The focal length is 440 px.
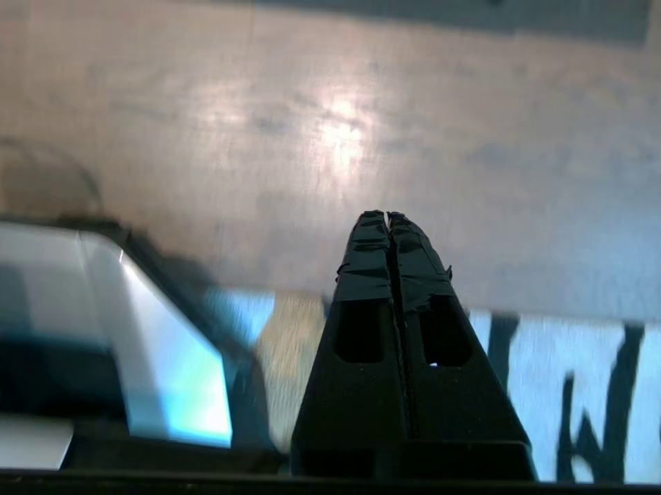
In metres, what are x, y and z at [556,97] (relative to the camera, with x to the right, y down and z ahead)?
(0.322, -0.213, 0.618)

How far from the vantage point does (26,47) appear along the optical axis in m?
0.631

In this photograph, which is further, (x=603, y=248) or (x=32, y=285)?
(x=603, y=248)

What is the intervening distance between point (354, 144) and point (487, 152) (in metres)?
0.190

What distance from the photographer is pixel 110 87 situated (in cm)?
63.3

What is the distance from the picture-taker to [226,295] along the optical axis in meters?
0.645

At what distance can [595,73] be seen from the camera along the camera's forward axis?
0.615 metres

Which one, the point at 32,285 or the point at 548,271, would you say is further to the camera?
the point at 548,271

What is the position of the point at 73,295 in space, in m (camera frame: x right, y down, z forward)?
(-0.226, 0.043, 0.396)

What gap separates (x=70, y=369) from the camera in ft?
1.324

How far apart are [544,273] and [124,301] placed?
548 mm

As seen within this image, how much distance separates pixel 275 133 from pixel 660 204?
567mm

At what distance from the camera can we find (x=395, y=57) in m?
0.621

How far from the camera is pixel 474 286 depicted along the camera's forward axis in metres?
0.637

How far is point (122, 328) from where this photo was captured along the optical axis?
397mm

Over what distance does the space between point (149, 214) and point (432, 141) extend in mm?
417

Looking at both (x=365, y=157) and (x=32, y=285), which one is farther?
(x=365, y=157)
